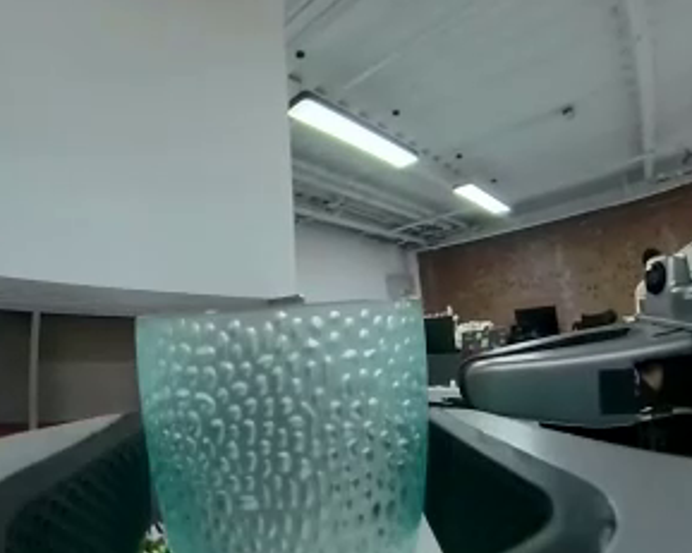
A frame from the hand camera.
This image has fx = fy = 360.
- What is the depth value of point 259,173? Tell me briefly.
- Estimated at 3.2 feet.
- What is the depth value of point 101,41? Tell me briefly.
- Estimated at 2.1 feet.
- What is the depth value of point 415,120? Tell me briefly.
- Estimated at 9.5 feet.
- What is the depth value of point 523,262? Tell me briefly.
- Estimated at 16.9 feet.
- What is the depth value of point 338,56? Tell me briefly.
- Estimated at 6.8 feet.
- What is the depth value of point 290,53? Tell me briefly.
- Estimated at 6.6 feet.
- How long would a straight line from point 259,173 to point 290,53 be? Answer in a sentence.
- The distance is about 4.9 feet.
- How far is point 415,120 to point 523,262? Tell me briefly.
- roughly 10.5 feet
